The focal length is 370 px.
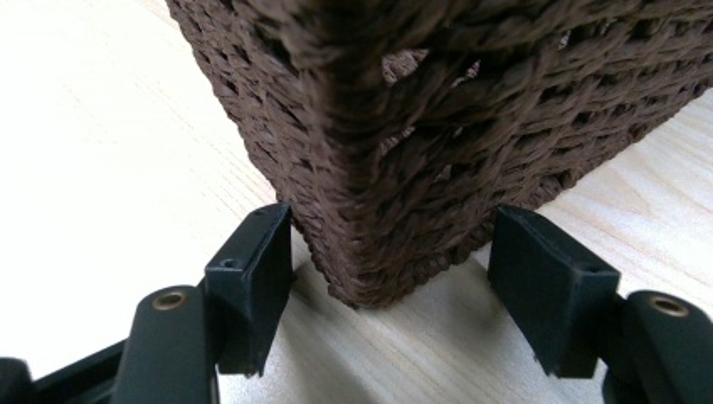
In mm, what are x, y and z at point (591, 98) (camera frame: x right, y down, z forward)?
(48, -21, 74)

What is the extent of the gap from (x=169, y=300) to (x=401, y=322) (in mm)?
62

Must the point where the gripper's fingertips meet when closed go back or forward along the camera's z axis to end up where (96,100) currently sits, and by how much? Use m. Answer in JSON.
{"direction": "forward", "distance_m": 0.033}

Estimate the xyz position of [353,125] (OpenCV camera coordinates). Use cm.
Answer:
(0.0, -0.9, 4.2)

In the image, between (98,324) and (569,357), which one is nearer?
(569,357)

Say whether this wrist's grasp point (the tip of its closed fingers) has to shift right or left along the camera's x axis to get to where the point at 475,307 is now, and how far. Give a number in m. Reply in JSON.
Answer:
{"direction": "right", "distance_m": 0.025}

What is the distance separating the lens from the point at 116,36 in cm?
16.6

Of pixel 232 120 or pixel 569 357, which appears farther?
pixel 232 120

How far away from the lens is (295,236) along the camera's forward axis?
0.100 meters

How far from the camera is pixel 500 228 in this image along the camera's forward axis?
8.5 centimetres

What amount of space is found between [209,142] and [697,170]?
17.2 cm

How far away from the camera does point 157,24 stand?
170mm

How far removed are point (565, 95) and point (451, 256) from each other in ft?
0.152

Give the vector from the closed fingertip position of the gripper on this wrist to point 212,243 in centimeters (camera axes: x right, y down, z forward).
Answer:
(-5.3, 0.6, 0.1)

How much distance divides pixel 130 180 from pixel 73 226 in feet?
0.071

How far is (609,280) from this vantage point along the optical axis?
6.1 cm

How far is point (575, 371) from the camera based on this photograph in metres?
0.066

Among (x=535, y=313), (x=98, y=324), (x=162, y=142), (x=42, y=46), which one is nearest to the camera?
(x=535, y=313)

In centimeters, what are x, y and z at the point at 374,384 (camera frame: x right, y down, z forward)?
(0.5, 4.7, 9.3)

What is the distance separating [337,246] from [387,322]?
4.4 cm

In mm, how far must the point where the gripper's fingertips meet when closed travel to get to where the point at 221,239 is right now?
51

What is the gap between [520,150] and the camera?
7.2 centimetres

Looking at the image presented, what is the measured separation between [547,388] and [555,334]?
0.037 m

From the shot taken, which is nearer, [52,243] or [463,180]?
[463,180]

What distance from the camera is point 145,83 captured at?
0.150 m

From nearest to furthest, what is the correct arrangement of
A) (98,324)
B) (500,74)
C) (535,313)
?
1. (500,74)
2. (535,313)
3. (98,324)

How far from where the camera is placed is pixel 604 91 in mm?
74
